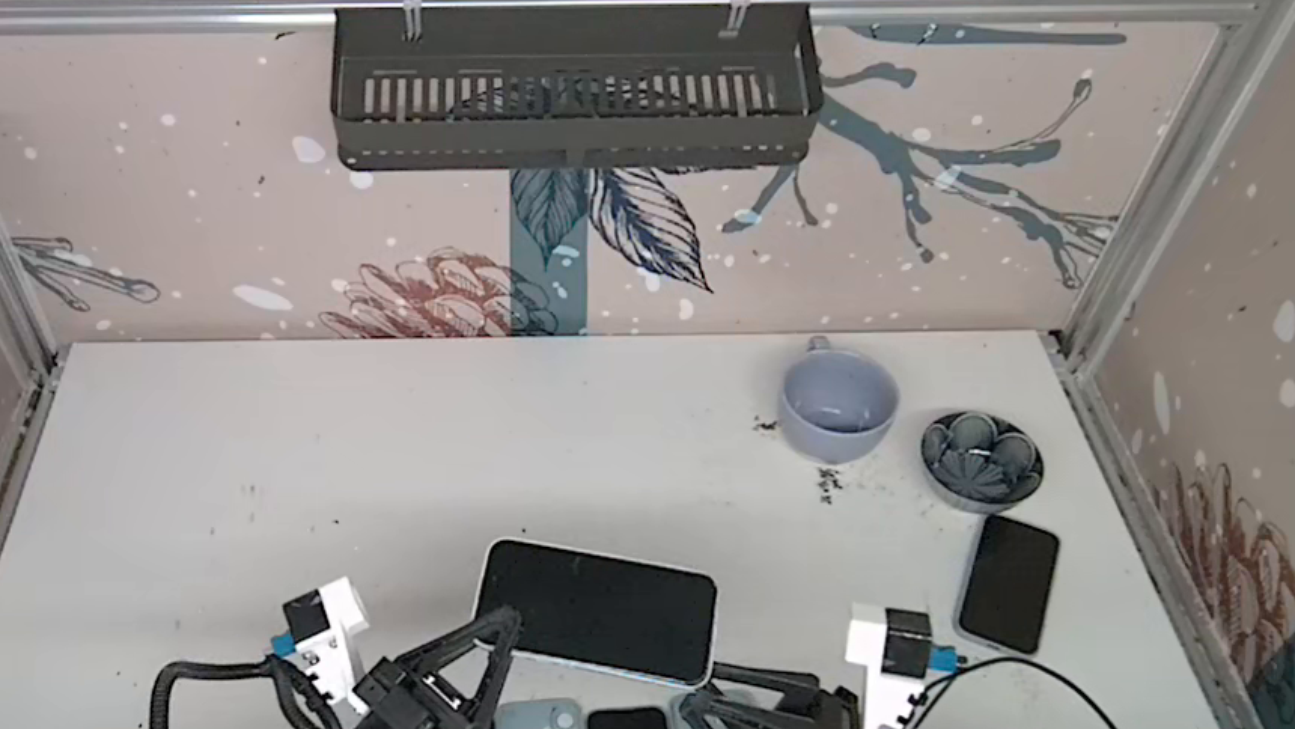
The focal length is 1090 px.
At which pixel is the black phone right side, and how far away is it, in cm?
(1008, 598), 101.7 cm
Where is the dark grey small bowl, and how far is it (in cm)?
(978, 460), 111.7 cm
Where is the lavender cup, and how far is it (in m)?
(837, 405), 1.146 m
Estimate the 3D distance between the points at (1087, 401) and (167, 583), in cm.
103.9
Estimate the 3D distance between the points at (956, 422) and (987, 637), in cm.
23.0
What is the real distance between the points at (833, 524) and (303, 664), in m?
0.613
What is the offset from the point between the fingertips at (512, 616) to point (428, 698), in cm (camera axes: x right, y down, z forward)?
-5.0, 4.2, -4.1
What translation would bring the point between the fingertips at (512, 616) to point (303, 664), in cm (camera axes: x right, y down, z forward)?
-13.2, 3.1, 0.2
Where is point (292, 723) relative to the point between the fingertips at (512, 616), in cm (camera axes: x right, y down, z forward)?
-12.8, 5.3, -5.5
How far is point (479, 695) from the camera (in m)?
0.652
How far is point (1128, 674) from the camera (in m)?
0.985
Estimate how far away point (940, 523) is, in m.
1.091
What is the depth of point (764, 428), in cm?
117.4
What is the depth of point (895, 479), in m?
1.127
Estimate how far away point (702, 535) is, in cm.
107.8
